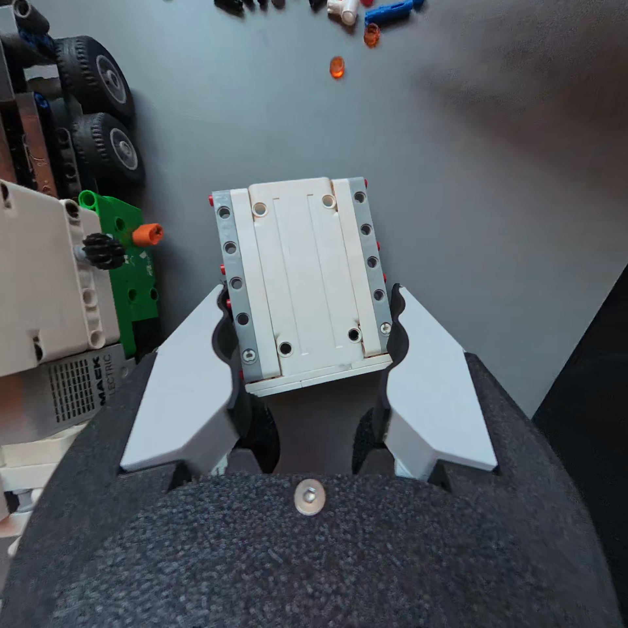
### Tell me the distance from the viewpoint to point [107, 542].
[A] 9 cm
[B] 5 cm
B

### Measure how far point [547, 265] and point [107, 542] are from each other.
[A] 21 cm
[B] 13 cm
A

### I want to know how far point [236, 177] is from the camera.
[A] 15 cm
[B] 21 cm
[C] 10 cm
A

